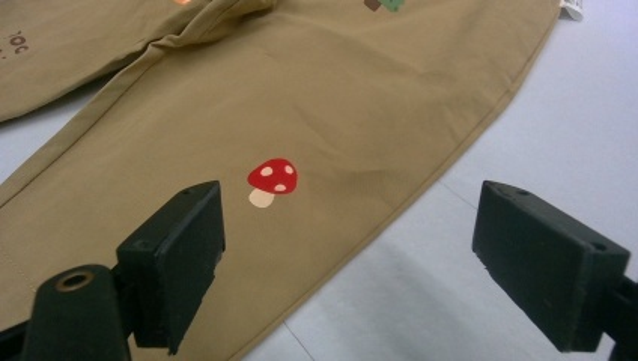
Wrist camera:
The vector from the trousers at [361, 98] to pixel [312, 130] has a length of 3 centimetres.
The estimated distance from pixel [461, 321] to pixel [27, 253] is 19 centimetres.
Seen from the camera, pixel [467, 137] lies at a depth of 17 centimetres.
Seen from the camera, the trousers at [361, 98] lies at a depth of 18 centimetres.
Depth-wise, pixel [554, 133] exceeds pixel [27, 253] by 2 centimetres.
